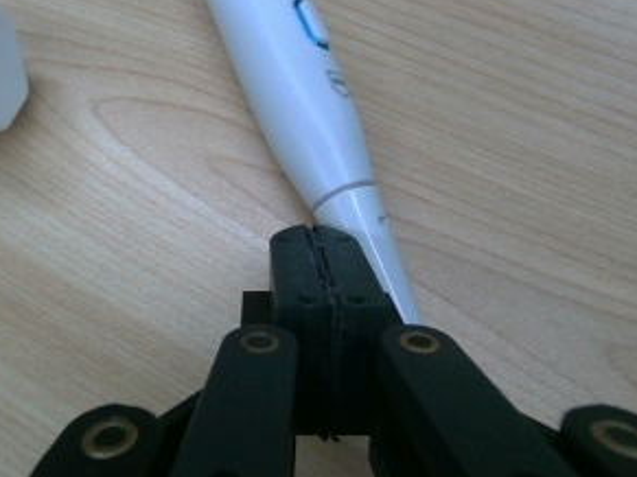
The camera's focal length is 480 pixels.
Question: Distance of point x=314, y=25 from the lens? Use millimetres. Digits only.
Answer: 103

Question: Distance of point x=375, y=132 from the lens? Use millimetres. Digits only.
Answer: 132

Question: Distance of point x=241, y=364 from the lens? Use millimetres. Digits only.
Answer: 65

